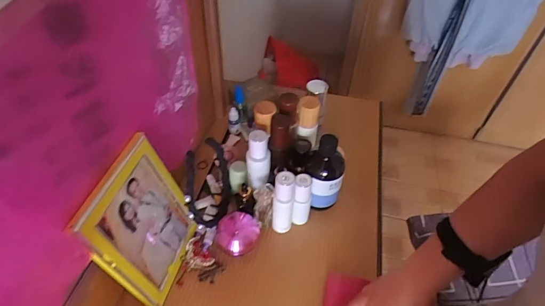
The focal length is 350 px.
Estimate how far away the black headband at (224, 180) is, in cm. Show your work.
Endpoints: (208, 137), (208, 227)
Actual size ≈ 15.7 cm
Apparent size = 227 - 137 = 90 px
Distance from the camera = focal length * actual size / apparent size = 350 * 15.7 / 90 = 61.1 cm
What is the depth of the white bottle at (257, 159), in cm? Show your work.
Endpoints: (258, 129), (258, 188)
Actual size ≈ 10.4 cm
Apparent size = 188 - 129 = 59 px
Distance from the camera = focal length * actual size / apparent size = 350 * 10.4 / 59 = 61.7 cm
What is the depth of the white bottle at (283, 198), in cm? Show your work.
Endpoints: (286, 171), (279, 233)
Actual size ≈ 10.7 cm
Apparent size = sqrt((286 - 279)^2 + (233 - 171)^2) = 62 px
Distance from the camera = focal length * actual size / apparent size = 350 * 10.7 / 62 = 60.4 cm
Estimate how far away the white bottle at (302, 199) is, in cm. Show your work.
Endpoints: (304, 173), (300, 225)
Actual size ≈ 9.2 cm
Apparent size = sqrt((304 - 300)^2 + (225 - 173)^2) = 52 px
Distance from the camera = focal length * actual size / apparent size = 350 * 9.2 / 52 = 61.9 cm
